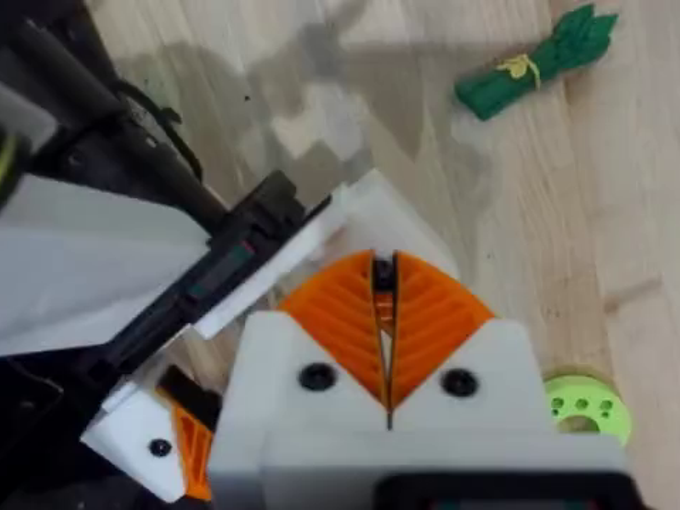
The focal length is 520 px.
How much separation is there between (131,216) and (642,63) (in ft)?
1.09

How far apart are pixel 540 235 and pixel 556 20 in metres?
0.15

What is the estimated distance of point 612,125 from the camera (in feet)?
1.13

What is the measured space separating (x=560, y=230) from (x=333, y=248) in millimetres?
244

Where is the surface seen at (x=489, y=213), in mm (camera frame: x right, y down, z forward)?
(109, -31, 371)

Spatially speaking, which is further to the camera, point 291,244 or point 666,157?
point 666,157

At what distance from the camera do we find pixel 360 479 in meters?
0.10

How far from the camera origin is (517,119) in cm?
34.7

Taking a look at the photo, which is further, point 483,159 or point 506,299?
point 506,299

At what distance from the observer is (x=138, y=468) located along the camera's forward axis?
0.778 feet

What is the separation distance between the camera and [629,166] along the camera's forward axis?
1.152ft

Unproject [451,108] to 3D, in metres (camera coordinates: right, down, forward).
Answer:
(0.076, -0.101, 0.349)

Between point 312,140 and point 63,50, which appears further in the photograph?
point 312,140

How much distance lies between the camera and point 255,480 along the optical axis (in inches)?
4.40

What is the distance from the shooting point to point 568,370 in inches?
16.02

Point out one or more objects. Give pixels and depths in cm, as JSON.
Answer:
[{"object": "dark-green vegetable", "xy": [539, 64], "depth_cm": 31.8}]

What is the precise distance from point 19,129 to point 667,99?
37.6 centimetres

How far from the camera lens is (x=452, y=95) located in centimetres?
34.6
